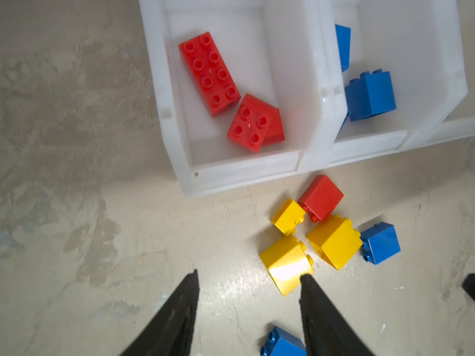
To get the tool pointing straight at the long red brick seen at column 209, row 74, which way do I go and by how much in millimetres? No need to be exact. left 34 mm and up 80 mm
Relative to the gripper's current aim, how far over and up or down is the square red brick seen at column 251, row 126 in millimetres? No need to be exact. right 4 mm and up 41 mm
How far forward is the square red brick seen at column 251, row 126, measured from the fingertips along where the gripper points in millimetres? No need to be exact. approximately 117 mm
